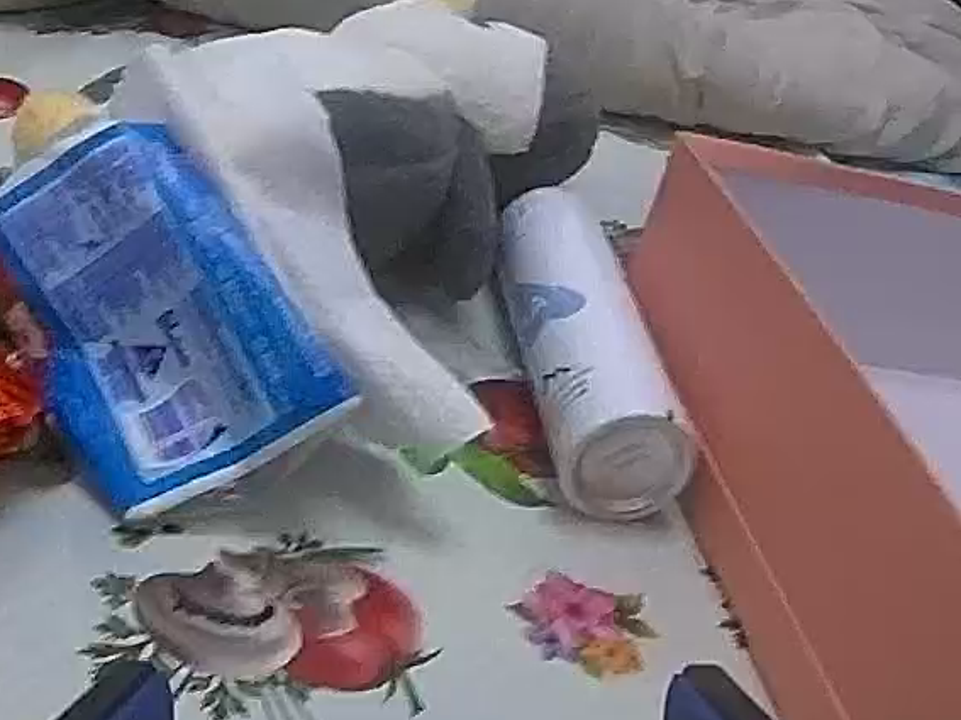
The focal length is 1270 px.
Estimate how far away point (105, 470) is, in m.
0.471
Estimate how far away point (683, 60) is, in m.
0.898
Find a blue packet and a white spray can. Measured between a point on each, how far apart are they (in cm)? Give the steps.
Blue packet: pixel (163, 326), depth ≈ 48.0 cm
White spray can: pixel (587, 376), depth ≈ 54.8 cm
Difference across the image ≈ 17.1 cm
Depth difference = 54.8 − 48.0 = 6.8 cm
Straight-line distance = √(difference across the image² + depth difference²) = √(17.1² + 6.8²) = 18.4 cm
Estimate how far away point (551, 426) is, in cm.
55.1
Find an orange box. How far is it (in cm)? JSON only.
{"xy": [849, 419], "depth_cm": 45.6}
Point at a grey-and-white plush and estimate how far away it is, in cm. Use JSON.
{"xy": [409, 131], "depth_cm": 56.1}
